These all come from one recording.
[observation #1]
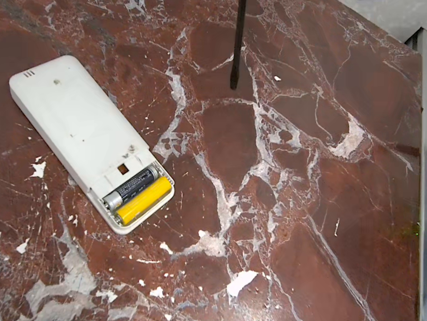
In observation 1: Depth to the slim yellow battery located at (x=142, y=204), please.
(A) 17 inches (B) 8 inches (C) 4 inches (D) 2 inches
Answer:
(B) 8 inches
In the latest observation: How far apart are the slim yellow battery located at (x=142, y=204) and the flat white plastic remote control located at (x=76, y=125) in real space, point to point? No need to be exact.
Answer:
3 inches
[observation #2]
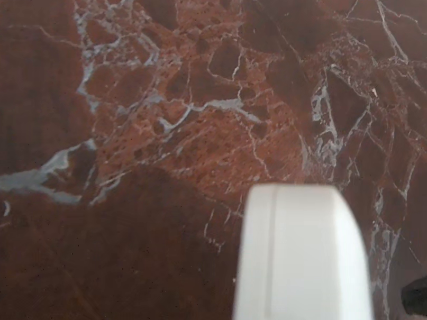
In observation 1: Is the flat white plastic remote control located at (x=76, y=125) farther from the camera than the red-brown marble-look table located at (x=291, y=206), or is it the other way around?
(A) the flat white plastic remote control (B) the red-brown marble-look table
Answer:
(B) the red-brown marble-look table
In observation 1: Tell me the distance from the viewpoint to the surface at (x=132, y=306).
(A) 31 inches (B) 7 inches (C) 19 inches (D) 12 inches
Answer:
(B) 7 inches
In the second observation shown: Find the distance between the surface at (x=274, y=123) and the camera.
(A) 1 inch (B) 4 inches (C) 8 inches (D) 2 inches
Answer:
(C) 8 inches
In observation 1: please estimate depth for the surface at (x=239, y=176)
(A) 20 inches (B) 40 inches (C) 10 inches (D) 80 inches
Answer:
(C) 10 inches
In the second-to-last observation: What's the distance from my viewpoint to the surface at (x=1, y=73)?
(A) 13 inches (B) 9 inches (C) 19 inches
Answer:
(B) 9 inches
